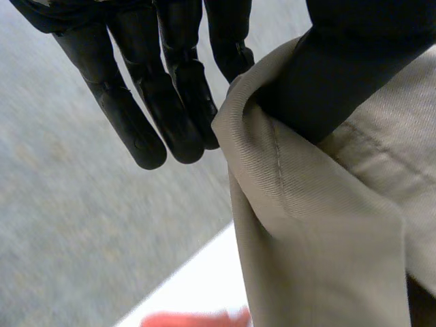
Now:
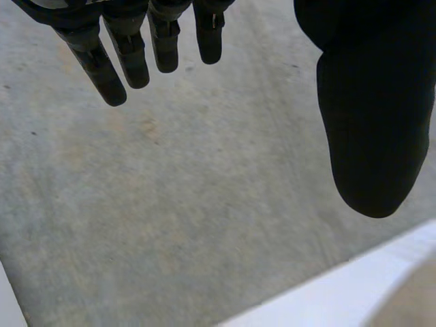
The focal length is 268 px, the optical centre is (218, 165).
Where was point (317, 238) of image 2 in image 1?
[222, 199]
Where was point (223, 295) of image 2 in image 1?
[161, 261]
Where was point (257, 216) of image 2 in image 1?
[172, 197]
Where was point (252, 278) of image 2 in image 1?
[180, 243]
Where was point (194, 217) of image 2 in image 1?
[121, 212]
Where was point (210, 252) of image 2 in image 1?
[142, 234]
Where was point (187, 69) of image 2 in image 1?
[78, 92]
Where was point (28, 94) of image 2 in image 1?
out of view
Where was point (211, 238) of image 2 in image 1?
[140, 223]
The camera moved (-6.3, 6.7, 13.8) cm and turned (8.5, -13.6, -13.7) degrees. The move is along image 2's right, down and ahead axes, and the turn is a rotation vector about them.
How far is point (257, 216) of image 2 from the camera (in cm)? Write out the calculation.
In image 1: (172, 197)
Lens distortion: small
With the camera's turn undone = (172, 197) rotated by (-8.5, 13.6, 13.7) degrees = (224, 233)
Disparity in x = 224 - 257 = -33 px
Pixels from centre = 224 - 218 = 6 px
Depth = (focal length * move right - pixels from centre * move ahead) / disparity = (268 * (-6.3) - 6 * 13.8) / (-33) = (-1688.4 - 82.8) / (-33) = -1771.2 / (-33) = 53.7 cm
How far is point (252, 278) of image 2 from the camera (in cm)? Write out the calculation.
In image 1: (180, 243)
Lens distortion: small
With the camera's turn undone = (180, 243) rotated by (-8.5, 13.6, 13.7) degrees = (220, 283)
Disparity in x = 220 - 252 = -32 px
Pixels from centre = 220 - 218 = 2 px
Depth = (focal length * move right - pixels from centre * move ahead) / disparity = (268 * (-6.3) - 2 * 13.8) / (-32) = (-1688.4 - 27.6) / (-32) = -1716 / (-32) = 53.6 cm
